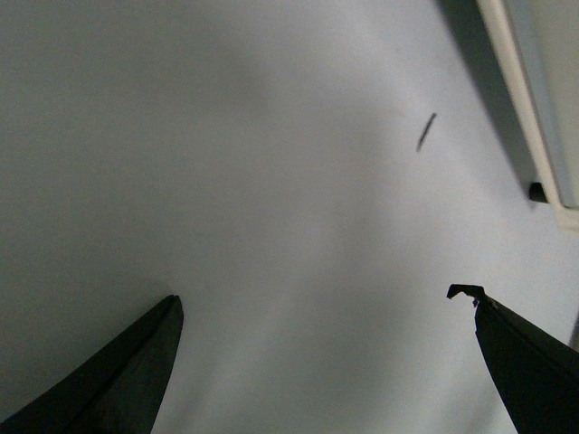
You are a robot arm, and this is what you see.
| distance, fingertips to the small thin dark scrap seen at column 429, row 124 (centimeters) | 11.8 |
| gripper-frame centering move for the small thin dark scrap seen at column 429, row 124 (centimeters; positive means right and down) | 6.0, -2.3 |
